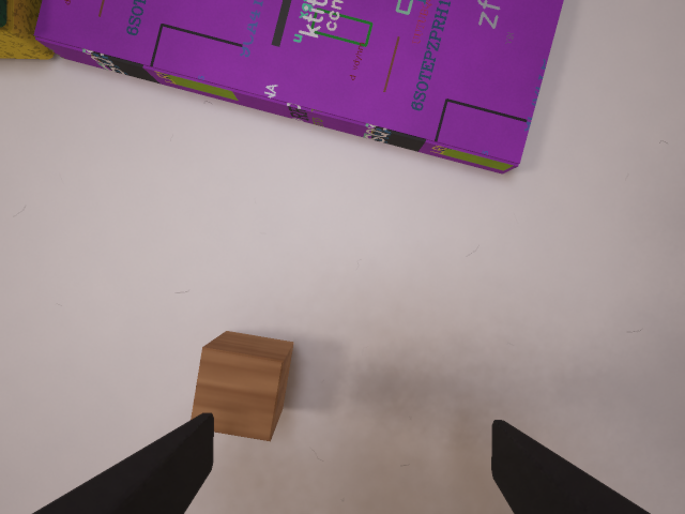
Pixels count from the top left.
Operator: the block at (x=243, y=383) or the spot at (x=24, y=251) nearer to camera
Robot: The block at (x=243, y=383).
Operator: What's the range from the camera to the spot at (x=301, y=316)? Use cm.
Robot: ~17.1 centimetres.
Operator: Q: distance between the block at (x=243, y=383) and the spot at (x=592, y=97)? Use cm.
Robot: ~18.9 centimetres.
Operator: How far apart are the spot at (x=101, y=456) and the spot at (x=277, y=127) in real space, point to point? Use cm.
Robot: ~16.7 centimetres.
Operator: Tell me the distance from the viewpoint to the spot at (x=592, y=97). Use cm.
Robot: ~17.0 centimetres.
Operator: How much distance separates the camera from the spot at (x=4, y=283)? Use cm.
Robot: ~17.1 centimetres.
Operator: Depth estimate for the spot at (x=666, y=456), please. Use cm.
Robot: ~17.2 centimetres.
